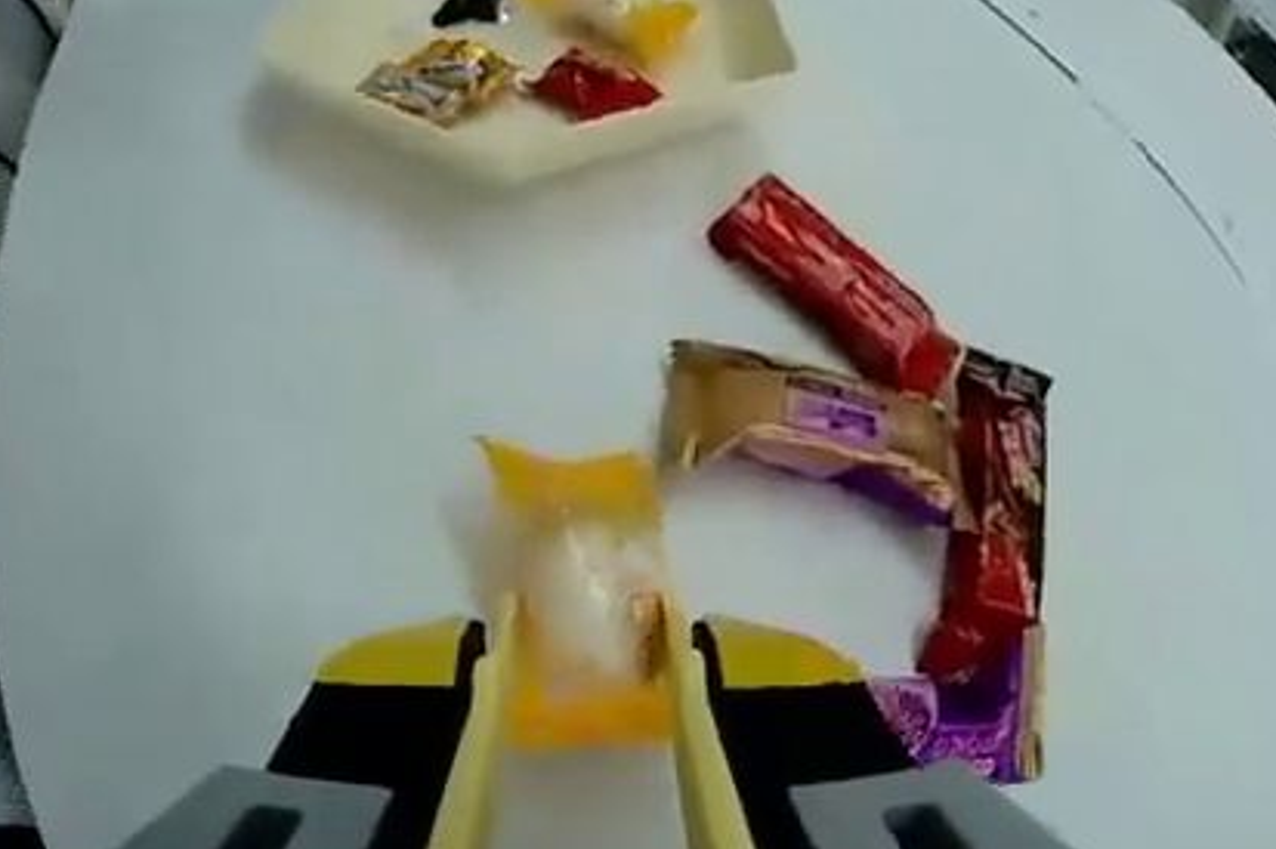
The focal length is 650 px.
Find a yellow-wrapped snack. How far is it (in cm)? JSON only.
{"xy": [579, 563], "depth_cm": 12.4}
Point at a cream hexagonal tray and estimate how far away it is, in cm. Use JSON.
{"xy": [359, 13], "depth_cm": 24.8}
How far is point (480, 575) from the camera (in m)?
0.145
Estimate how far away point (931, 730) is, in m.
0.110
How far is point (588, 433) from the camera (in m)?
0.166
